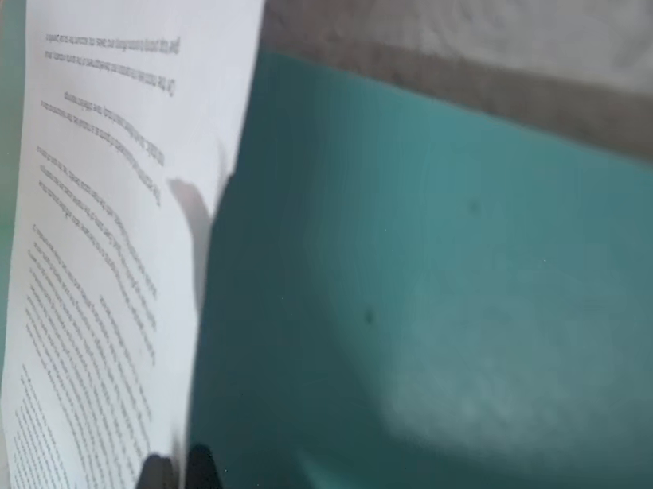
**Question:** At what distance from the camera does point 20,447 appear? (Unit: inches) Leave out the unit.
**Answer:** 8.8

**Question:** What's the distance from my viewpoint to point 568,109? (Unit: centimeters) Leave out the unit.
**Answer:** 6.5

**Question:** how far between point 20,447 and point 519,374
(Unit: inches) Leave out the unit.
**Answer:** 9.2

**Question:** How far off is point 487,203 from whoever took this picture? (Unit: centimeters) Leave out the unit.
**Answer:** 7.0

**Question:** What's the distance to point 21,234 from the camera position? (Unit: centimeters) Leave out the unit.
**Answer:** 22.2

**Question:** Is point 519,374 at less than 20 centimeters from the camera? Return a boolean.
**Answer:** True

